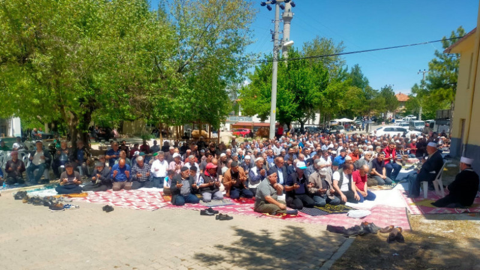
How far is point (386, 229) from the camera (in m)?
6.109
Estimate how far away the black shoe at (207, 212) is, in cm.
749.2
